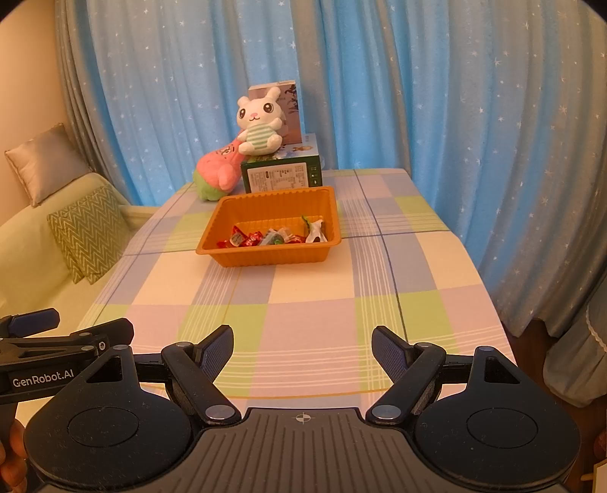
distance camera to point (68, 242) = 101.5 centimeters
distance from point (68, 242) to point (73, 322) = 39.2 centimeters
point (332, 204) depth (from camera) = 58.2 centimeters
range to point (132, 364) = 7.1 centimeters
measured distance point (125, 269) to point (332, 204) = 51.8 centimeters
